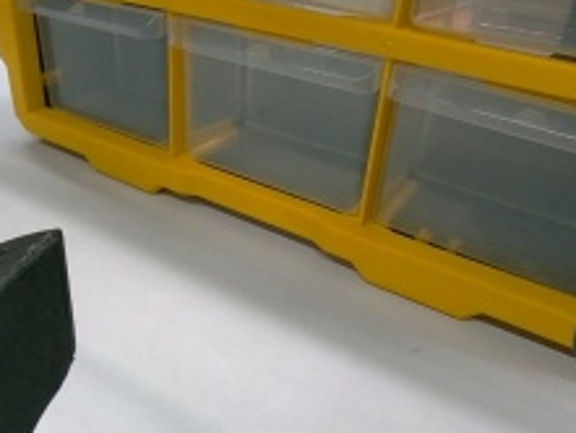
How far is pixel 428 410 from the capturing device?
0.21 meters

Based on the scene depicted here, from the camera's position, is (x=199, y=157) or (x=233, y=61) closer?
(x=233, y=61)

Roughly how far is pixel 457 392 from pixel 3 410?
187 millimetres

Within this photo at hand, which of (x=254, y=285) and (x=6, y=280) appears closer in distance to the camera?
(x=6, y=280)

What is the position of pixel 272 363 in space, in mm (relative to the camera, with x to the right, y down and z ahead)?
(-6, 59, 229)

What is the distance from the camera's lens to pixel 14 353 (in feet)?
0.24

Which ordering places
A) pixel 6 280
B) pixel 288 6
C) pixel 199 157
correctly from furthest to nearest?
pixel 199 157 > pixel 288 6 > pixel 6 280

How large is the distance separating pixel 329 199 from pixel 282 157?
33mm

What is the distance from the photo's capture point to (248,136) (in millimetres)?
305

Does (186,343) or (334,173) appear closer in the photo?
(186,343)

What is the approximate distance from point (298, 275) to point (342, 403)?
0.08 m

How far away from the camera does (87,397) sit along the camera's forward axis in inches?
8.11

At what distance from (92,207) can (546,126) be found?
0.778 ft

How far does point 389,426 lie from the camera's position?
206 mm

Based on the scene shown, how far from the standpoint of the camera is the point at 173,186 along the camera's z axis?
1.074ft

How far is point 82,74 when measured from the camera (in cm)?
35.2

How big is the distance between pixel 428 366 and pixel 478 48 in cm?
12.8

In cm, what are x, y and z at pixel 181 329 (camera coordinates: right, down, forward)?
(-4.6, 4.8, 24.1)

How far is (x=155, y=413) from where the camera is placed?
0.20m

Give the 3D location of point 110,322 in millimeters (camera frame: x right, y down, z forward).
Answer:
(-76, 45, 242)

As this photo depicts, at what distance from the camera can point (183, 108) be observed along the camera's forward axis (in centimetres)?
31.6

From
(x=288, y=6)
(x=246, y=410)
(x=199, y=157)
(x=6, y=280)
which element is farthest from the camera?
(x=199, y=157)

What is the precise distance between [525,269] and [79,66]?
0.923 ft
